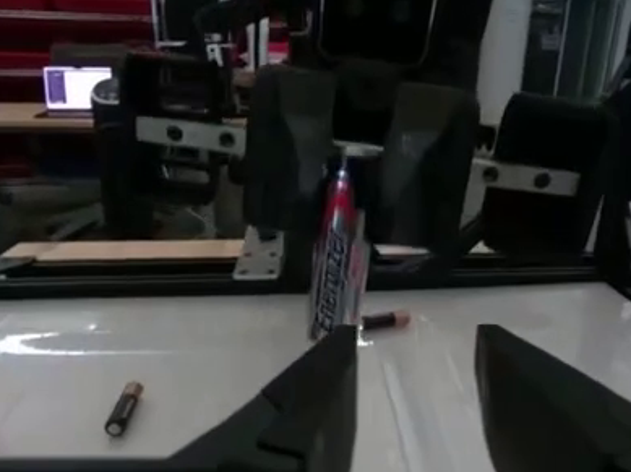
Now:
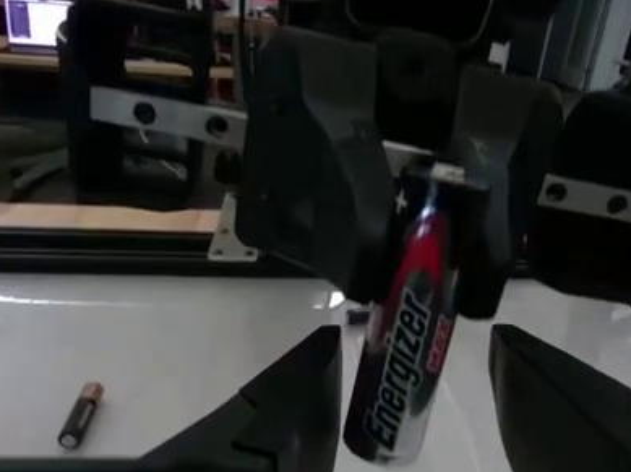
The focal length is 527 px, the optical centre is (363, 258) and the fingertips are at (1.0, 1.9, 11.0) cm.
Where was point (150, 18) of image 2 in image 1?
[176, 64]
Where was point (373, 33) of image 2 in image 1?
[335, 63]
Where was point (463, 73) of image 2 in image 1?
[399, 87]
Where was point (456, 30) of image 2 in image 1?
[405, 55]
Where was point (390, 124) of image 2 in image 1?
[350, 128]
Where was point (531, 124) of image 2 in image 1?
[454, 120]
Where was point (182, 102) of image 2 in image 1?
[202, 124]
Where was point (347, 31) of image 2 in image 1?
[318, 63]
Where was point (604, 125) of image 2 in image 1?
[528, 121]
